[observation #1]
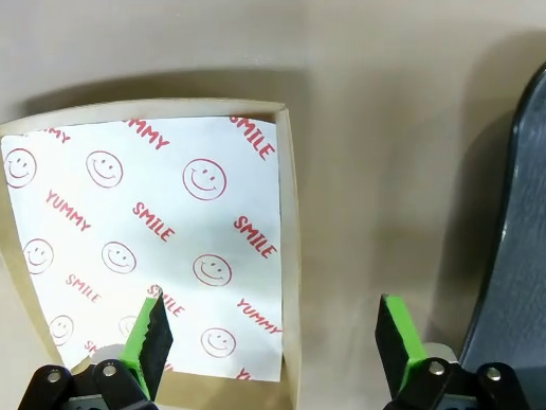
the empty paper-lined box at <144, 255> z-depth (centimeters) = 15.8
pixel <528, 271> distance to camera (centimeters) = 14.6
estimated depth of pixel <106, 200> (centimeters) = 14.8
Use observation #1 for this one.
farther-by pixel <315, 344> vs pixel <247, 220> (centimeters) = 3.3
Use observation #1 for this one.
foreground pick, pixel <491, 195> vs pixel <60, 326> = pixel <491, 195>
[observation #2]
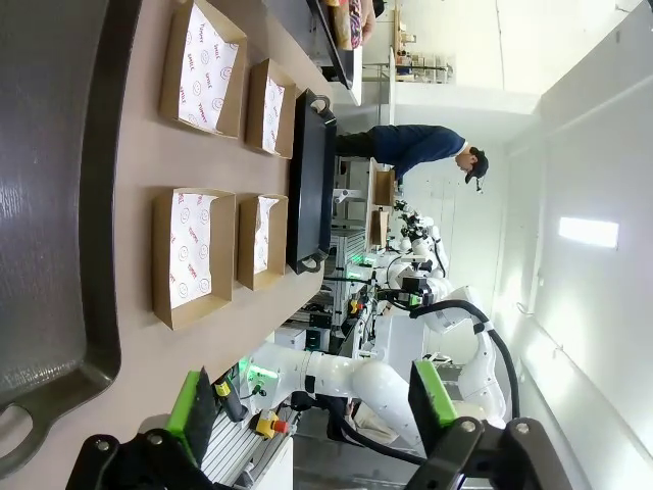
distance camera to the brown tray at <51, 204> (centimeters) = 22.6
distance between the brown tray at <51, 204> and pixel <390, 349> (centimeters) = 258.1
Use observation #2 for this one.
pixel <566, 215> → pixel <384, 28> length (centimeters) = 317.9
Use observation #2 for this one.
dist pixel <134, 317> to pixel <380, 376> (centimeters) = 67.8
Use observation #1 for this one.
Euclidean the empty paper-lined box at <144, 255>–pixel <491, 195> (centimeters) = 14.5
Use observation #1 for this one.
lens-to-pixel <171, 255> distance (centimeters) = 15.5
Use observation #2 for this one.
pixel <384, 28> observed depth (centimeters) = 413.0
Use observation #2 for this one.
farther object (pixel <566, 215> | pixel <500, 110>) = pixel <500, 110>
